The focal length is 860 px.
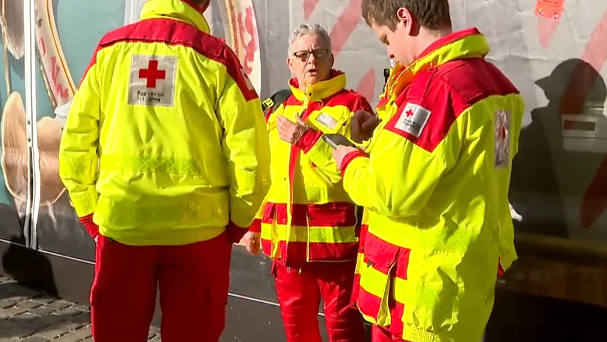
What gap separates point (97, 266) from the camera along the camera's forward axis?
3.27m

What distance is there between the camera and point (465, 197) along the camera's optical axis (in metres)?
2.83

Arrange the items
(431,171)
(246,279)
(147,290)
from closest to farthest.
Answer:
(431,171) < (147,290) < (246,279)

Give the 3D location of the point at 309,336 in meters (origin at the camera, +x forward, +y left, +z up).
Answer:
(4.28, -0.03, -0.82)

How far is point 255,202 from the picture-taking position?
10.9 feet

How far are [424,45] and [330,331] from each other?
1665mm

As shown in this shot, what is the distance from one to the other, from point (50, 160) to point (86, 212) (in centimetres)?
318

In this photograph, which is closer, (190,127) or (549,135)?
(190,127)

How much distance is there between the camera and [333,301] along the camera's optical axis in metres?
4.13

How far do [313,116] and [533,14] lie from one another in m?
1.18

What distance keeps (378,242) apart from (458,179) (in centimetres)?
37

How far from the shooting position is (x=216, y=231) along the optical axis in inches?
130

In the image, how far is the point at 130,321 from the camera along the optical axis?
3.19 meters

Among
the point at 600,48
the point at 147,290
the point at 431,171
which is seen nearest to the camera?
the point at 431,171

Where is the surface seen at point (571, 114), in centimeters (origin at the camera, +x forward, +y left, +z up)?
(393, -117, 25)

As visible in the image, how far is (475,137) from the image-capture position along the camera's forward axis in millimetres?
2775

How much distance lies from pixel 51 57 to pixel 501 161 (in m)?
4.28

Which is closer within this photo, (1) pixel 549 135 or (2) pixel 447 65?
(2) pixel 447 65

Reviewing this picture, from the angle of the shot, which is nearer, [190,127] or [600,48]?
[190,127]

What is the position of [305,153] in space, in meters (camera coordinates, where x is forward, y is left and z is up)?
(4.04, -0.01, 0.08)

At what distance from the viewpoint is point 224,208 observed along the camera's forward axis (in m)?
3.34

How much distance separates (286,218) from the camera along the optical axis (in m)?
4.10

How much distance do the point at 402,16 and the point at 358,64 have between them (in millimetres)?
1644
